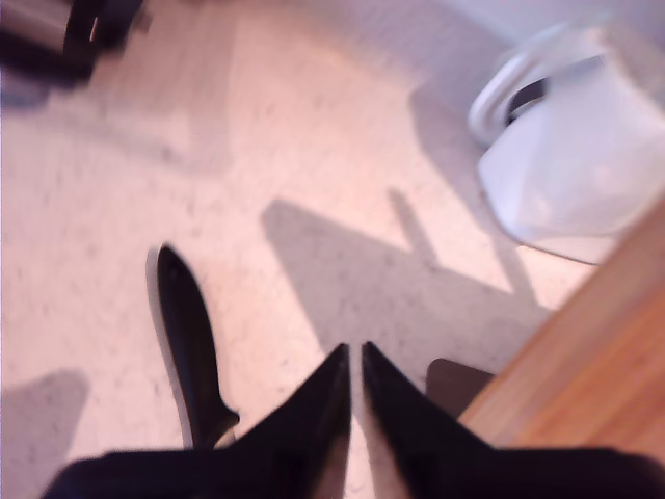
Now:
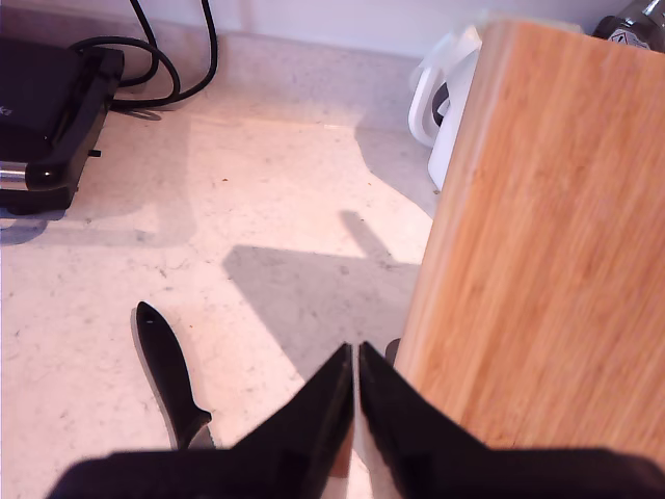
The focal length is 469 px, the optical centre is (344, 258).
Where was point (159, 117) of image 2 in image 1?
[202, 3]
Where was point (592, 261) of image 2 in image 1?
out of view
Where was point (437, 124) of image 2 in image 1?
[506, 122]
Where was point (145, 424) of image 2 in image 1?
[154, 413]
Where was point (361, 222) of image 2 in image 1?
[409, 208]
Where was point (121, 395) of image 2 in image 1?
[126, 366]
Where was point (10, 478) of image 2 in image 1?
out of view
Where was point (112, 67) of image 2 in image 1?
out of view
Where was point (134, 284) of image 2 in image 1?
[154, 215]
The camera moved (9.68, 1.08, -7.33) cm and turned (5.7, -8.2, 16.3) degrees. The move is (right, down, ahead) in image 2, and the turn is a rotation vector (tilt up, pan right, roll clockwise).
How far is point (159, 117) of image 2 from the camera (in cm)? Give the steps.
Match in image 1: (202, 3)
Lens distortion: small
Corrected for the turn = (202, 3) rotated by (-5.7, 8.2, -16.3) degrees = (223, 105)
Shift in x = 223 − 159 = 64 px
Pixels from centre = 223 − 344 = -121 px
Depth = (focal length × move right − pixels from centre × move ahead) / shift = (469 × 9.68 − (-121) × (-7.33)) / 64 = (4539.92 − 886.93) / 64 = 3652.99 / 64 = 57.1 cm
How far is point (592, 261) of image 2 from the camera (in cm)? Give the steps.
Match in image 1: out of view, so can't triangulate
Depth ≈ 26.0 cm
